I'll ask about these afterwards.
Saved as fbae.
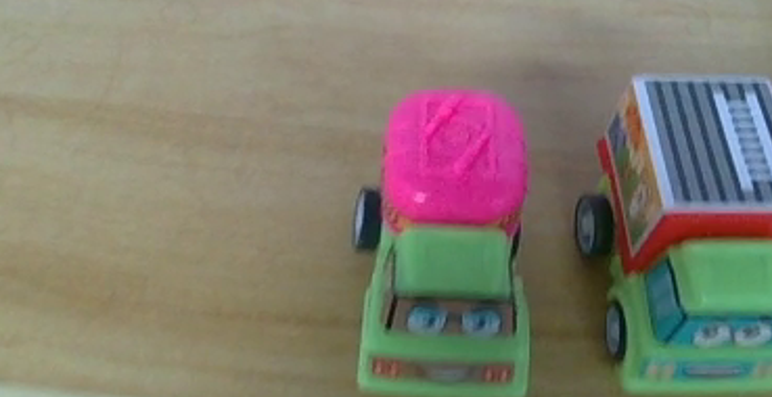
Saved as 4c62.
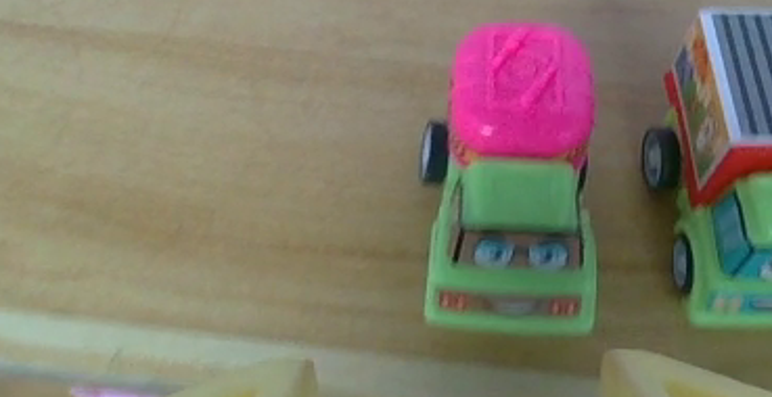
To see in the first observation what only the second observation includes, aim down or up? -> down
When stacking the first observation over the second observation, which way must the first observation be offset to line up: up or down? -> up
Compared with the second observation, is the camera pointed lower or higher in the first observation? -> higher
